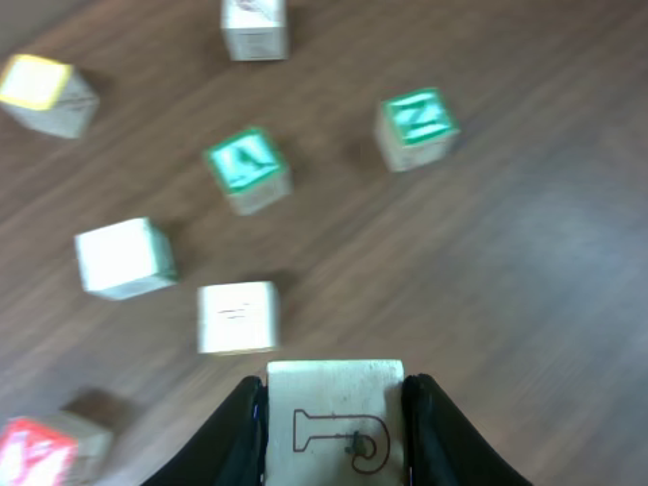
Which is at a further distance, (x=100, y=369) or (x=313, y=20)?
(x=313, y=20)

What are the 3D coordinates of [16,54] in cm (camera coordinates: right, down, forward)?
(-19.2, -11.8, 27.8)

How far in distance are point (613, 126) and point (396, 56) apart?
13.8cm

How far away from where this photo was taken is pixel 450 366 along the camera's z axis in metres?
0.218

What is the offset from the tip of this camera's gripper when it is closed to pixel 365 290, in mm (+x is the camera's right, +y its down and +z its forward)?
(20, -9, 135)

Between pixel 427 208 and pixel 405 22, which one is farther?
pixel 405 22

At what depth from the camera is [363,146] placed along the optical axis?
0.255 metres

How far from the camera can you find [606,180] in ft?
0.808

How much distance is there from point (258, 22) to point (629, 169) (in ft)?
0.753

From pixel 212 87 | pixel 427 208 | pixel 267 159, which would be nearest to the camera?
pixel 267 159

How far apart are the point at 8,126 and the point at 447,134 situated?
0.254m

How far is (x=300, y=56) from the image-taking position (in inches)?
10.80

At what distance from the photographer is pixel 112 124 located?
0.262m

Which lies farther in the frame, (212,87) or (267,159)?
(212,87)

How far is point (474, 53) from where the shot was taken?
10.75 inches

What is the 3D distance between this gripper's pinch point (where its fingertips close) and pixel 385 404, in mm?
11

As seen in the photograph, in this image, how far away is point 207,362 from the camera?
0.728 ft

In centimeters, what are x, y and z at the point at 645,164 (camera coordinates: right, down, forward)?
(18.9, -4.6, 24.9)

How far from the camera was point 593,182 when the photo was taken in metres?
0.246

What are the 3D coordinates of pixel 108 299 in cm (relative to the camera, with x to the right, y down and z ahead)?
(-11.2, 2.9, 23.2)

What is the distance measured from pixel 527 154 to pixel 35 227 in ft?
0.921

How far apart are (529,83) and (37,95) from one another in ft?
0.921

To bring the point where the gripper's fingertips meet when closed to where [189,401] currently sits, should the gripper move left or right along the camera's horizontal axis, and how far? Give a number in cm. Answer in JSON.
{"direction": "left", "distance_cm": 6.8}

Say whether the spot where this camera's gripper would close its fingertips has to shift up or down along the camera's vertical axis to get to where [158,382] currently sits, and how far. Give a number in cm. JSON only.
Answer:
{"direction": "down", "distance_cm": 3.5}

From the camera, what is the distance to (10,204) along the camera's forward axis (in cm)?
24.9

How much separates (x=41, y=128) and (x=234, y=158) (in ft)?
0.418

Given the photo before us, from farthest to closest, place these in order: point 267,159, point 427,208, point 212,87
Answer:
point 212,87
point 427,208
point 267,159
